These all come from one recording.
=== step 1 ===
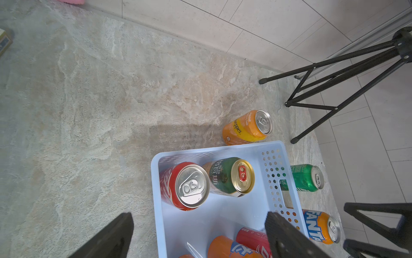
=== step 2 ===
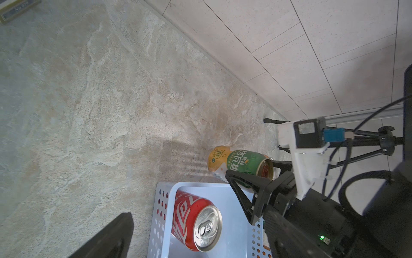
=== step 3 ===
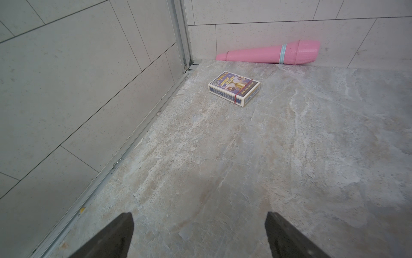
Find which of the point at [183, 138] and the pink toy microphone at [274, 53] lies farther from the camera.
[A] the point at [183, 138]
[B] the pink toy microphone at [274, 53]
[B]
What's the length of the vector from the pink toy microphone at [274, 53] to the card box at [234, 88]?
6 inches
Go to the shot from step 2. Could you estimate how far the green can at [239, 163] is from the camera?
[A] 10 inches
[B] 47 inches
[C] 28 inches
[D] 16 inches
[A]
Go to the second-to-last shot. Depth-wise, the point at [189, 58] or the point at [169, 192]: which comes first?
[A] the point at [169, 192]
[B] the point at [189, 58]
[A]
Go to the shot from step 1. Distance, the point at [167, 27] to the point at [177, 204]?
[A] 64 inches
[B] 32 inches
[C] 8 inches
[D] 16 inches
[D]
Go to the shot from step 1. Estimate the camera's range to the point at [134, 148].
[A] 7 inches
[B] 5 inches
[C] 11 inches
[C]
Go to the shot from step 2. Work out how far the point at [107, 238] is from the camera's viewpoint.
3 inches
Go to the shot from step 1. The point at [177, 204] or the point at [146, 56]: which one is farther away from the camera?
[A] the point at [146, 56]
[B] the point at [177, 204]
[A]
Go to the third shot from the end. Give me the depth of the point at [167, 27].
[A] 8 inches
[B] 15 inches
[B]
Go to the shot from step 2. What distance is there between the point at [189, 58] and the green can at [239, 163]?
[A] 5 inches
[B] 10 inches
[B]
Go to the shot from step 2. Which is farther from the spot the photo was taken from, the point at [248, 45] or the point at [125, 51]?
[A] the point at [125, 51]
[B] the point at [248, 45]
[B]
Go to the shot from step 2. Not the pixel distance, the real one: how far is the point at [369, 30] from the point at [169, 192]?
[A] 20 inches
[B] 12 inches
[A]
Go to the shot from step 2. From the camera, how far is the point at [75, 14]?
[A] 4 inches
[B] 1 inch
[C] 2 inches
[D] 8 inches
[D]
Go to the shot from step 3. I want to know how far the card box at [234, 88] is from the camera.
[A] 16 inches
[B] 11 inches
[B]
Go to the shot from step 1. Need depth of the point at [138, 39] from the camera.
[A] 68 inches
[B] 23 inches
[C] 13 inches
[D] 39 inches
[C]
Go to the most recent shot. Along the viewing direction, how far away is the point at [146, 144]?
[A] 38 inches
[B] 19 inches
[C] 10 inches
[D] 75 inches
[C]
